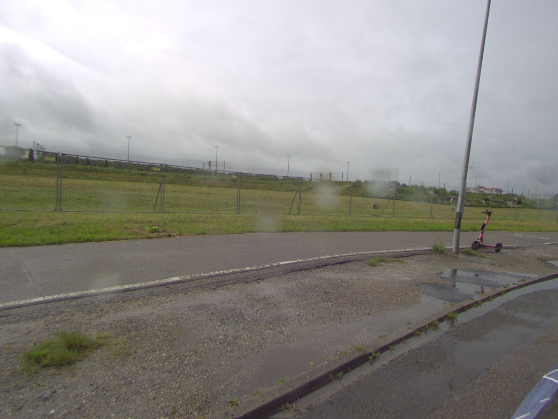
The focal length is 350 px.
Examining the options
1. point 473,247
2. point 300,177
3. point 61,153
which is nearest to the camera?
point 473,247

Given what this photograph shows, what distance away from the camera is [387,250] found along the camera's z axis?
343 inches

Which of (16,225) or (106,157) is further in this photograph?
(106,157)

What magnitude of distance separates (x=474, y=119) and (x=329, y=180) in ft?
30.2

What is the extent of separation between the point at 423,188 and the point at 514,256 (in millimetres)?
13299

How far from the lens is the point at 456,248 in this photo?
32.9 feet

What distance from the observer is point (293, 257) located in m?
6.98

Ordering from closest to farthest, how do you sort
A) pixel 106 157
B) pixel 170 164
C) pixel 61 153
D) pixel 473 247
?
1. pixel 473 247
2. pixel 61 153
3. pixel 106 157
4. pixel 170 164

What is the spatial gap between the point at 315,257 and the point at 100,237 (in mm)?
4392

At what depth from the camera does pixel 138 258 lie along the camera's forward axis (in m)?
5.77

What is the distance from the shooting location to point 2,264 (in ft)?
16.0

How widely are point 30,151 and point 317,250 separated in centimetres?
934

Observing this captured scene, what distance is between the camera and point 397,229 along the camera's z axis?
1332 cm

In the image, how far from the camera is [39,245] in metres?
6.05

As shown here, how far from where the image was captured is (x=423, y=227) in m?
14.3

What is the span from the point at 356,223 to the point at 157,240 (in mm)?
8367

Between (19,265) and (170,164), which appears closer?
(19,265)

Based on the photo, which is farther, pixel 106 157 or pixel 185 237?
pixel 106 157

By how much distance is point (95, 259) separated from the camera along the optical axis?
18.1 ft

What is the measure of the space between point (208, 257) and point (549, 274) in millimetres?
7328

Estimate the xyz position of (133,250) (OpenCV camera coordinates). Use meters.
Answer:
(-2.67, 0.72, 6.36)

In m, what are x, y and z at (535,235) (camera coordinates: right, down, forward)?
(11.19, 1.08, 15.22)

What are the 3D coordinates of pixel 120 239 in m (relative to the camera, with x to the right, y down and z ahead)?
(-3.28, 0.59, 7.16)
